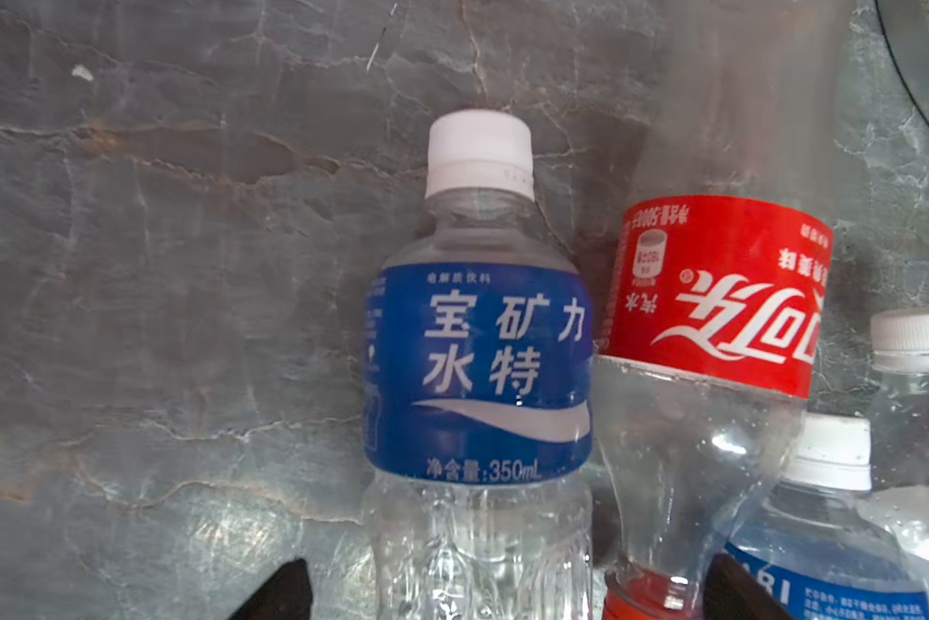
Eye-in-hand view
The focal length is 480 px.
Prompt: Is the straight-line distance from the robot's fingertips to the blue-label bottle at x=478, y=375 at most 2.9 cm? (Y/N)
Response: N.

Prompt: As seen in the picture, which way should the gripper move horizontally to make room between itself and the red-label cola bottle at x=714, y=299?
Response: left

